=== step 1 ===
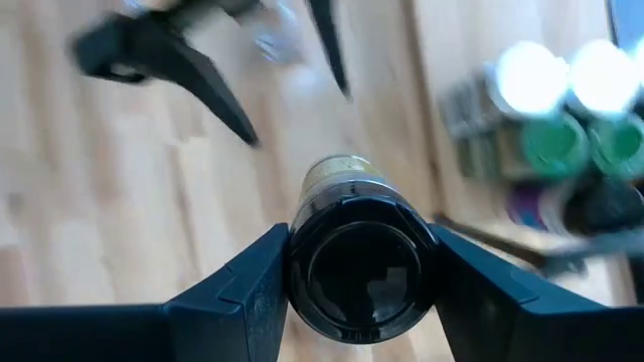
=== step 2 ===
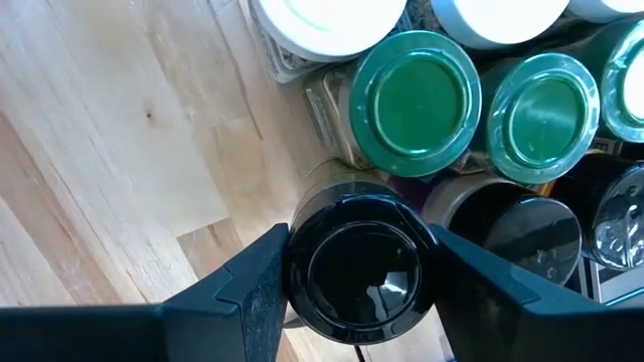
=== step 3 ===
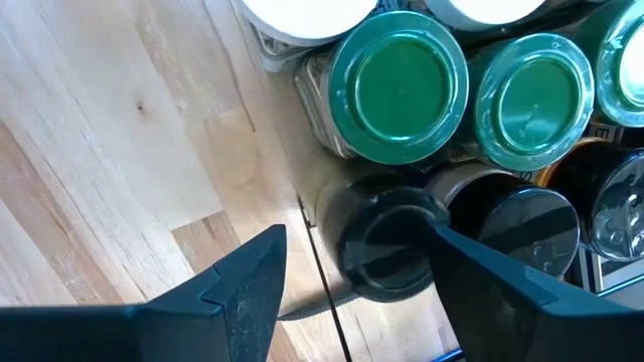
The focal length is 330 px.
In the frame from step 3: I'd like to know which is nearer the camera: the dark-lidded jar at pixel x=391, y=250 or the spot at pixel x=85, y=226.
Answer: the dark-lidded jar at pixel x=391, y=250
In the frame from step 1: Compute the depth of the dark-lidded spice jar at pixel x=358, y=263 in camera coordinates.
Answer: 0.090 m
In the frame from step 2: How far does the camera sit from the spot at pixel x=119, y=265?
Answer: 0.244 m
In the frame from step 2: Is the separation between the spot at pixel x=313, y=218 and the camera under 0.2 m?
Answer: yes
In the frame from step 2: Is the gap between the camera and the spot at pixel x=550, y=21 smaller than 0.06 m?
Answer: no
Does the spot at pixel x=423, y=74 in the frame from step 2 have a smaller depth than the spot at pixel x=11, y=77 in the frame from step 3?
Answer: yes
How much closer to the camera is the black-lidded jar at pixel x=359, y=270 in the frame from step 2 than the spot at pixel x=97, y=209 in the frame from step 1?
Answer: 0.265 m
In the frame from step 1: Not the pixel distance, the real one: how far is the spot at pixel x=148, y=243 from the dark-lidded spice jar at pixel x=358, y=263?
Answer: 0.340 m
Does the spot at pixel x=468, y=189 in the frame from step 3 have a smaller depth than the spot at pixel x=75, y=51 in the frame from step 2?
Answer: yes
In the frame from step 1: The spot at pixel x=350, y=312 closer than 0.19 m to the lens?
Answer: yes
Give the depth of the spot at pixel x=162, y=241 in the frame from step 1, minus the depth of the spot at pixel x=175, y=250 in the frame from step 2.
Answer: 0.107 m
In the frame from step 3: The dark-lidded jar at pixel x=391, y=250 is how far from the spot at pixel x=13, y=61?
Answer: 0.257 m
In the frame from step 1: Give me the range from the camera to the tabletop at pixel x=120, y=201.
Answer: 0.355 m
